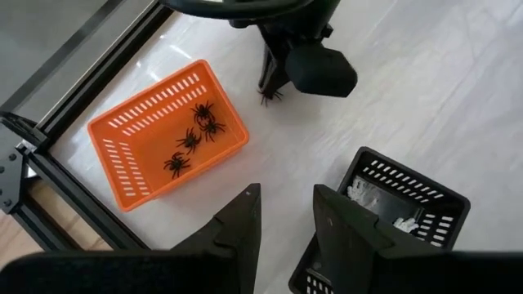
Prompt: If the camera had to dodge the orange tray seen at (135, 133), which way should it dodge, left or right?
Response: Right.

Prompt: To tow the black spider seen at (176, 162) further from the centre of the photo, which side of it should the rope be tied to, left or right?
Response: Left.

